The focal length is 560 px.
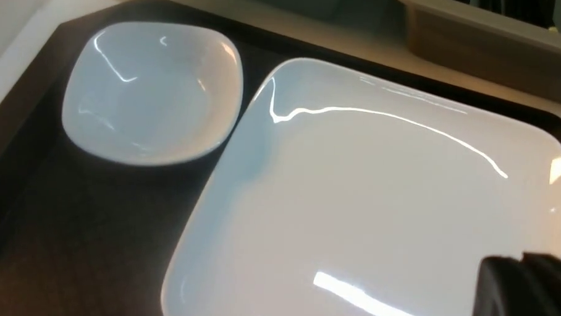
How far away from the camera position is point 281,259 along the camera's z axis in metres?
0.379

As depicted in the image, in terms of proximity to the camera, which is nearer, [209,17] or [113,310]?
[113,310]

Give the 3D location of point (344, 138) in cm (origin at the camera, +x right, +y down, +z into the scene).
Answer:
(4.9, -1.5, 42.3)

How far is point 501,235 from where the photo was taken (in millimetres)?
390

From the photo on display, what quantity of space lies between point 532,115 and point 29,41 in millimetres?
405

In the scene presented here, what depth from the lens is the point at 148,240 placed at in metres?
0.382

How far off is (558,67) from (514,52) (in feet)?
0.108

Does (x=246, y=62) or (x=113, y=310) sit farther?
(x=246, y=62)

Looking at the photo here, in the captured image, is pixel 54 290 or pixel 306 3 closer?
pixel 54 290

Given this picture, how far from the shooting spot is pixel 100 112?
41.3 cm

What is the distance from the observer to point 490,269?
111 mm

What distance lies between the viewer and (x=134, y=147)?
0.408 metres

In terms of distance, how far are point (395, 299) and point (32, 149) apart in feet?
0.894

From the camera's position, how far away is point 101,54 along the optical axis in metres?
0.420

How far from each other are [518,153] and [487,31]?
9.4 cm

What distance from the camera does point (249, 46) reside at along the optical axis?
460 millimetres

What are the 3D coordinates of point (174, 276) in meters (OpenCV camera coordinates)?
(-0.069, 0.077, 0.371)

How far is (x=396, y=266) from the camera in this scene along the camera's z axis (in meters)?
0.378

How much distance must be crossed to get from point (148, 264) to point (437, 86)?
25.7 cm

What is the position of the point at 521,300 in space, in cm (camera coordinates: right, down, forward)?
(4.2, 2.5, 9.7)

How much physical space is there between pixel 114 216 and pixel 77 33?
157mm
